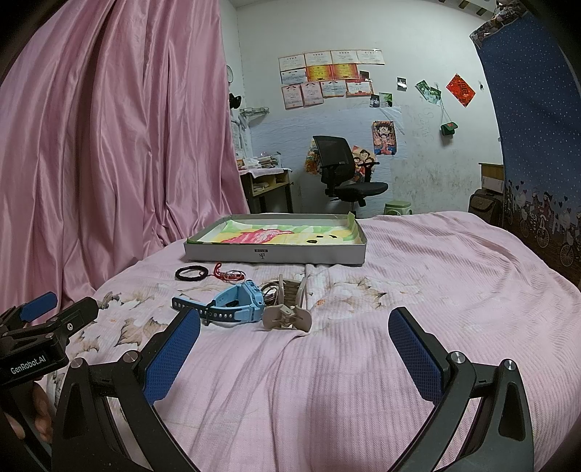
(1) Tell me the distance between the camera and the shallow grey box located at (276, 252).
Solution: 0.38 metres
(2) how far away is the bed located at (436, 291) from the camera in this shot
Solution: 0.25 metres
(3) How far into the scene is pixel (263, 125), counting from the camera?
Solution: 2.14 metres
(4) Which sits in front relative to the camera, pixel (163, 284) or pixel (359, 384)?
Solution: pixel (359, 384)
